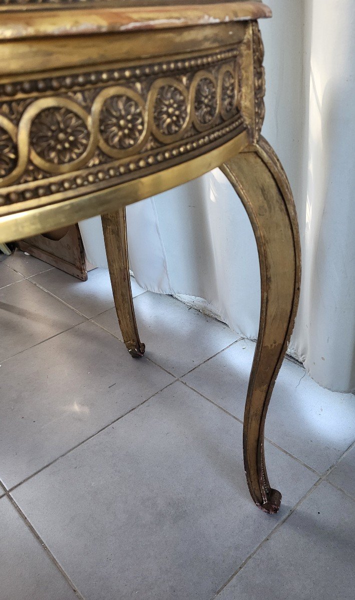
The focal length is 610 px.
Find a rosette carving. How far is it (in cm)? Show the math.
Pixel: (59, 135)
Edges: (33, 120), (84, 151)
Size in pixels = sqrt((84 - 33)**2 + (151 - 120)**2) = 60 px
Actual size ~ 6.3 cm
Distance from the camera = focal length * actual size / size in pixels = 610 * 6.3 / 60 = 64.0 cm
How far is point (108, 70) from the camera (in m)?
0.644
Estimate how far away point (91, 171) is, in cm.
66.7
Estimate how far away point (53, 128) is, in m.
0.636
